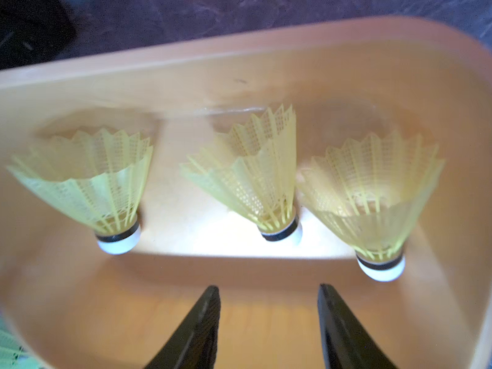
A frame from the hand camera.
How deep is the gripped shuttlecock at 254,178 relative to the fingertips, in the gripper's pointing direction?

Looks like 0.8 inches.

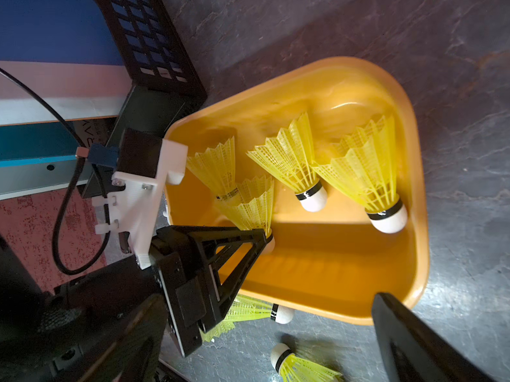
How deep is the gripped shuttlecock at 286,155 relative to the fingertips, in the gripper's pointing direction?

Looks like 4.1 inches.

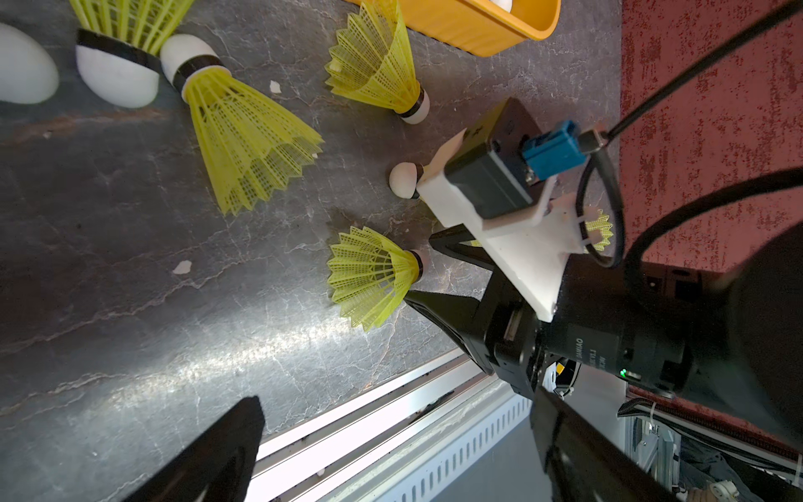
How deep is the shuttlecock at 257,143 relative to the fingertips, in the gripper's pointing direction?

Looks like 2.7 inches.

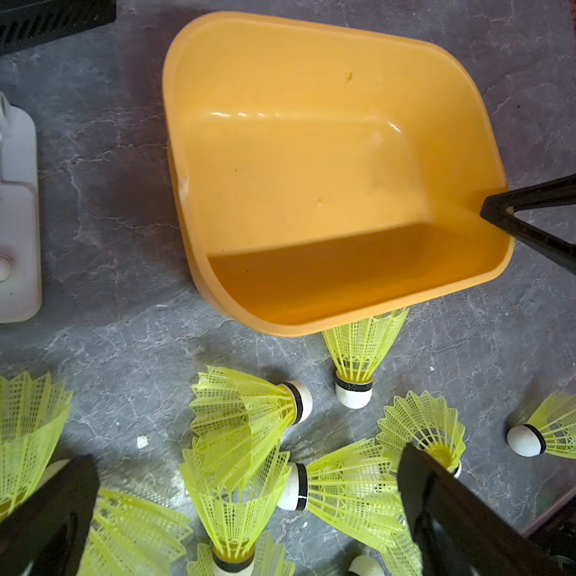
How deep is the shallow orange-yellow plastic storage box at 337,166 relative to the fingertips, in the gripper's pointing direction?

Looks like 8.3 inches.

